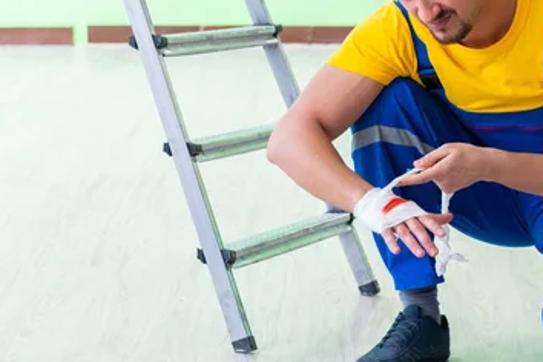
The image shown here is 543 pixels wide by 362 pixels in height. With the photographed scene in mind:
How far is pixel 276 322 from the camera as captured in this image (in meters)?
2.98

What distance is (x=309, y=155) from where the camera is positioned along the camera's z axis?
2436 millimetres

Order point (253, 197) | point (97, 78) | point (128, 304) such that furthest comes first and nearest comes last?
point (97, 78)
point (253, 197)
point (128, 304)

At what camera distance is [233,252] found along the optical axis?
2771mm

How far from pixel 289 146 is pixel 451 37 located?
0.39m

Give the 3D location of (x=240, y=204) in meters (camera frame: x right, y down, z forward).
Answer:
(-0.10, 0.08, 4.21)

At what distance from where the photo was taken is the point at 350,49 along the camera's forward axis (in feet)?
8.27

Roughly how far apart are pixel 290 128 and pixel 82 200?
1875 millimetres

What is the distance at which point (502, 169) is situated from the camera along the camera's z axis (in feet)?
7.36

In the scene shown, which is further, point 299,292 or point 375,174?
point 299,292

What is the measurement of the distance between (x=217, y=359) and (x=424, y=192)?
0.56 m

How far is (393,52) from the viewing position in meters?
2.50

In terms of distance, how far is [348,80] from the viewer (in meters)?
2.52

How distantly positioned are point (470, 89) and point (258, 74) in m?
4.45

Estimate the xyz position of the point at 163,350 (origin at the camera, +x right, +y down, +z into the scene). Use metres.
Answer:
(-0.23, 0.36, 2.80)

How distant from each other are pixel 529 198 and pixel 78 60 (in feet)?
17.5

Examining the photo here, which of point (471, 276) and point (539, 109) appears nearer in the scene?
point (539, 109)

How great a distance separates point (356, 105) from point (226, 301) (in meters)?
0.53

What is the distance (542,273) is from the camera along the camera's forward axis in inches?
131

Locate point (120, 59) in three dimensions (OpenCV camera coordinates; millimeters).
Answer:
(-881, -711, 7659)

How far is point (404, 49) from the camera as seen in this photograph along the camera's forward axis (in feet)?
8.22

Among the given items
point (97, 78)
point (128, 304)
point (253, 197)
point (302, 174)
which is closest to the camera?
point (302, 174)

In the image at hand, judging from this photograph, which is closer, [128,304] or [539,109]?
[539,109]
